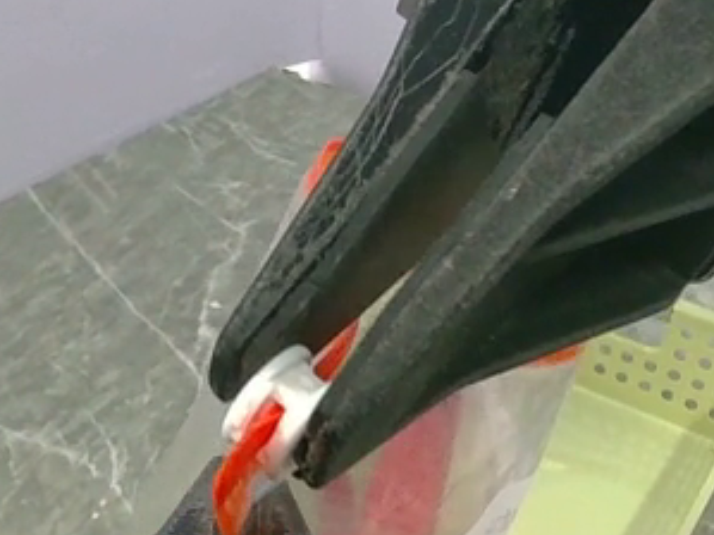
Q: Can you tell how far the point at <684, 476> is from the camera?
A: 56 cm.
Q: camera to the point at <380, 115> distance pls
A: 11 cm.
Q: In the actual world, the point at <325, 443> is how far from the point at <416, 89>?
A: 4 cm.
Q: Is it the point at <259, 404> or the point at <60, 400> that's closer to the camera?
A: The point at <259, 404>.
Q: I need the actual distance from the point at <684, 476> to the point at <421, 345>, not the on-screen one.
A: 50 cm.
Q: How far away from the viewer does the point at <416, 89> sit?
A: 11 cm.
